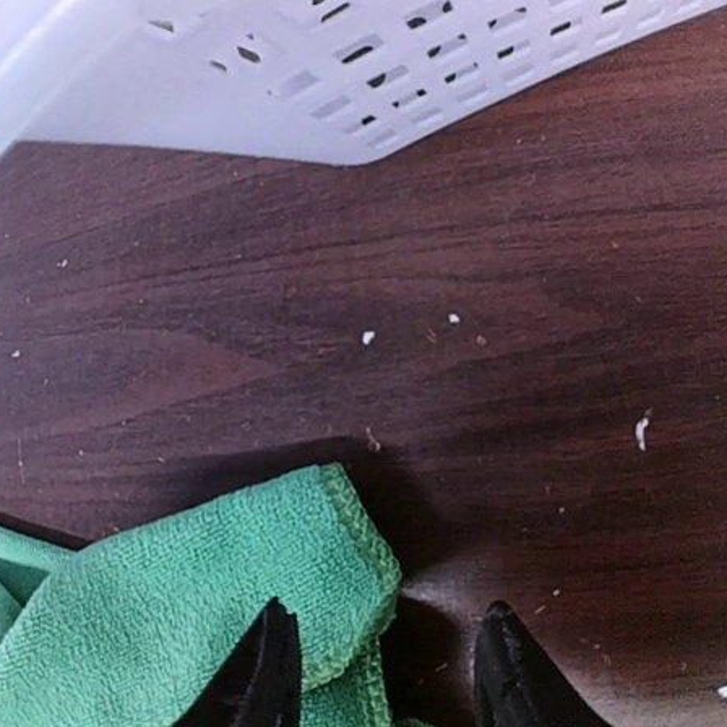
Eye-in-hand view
In the tool frame, the white plastic basket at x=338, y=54 is offset from the fingertips by 0.8 centimetres to the left, 9.5 centimetres up and 2.6 centimetres forward.
The axial distance from the jaws to the green towel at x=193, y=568 is 2.0 centimetres.
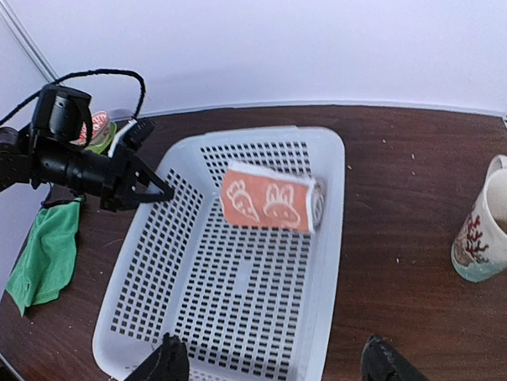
The axial distance from the jaws to the cup is 12.0 centimetres.
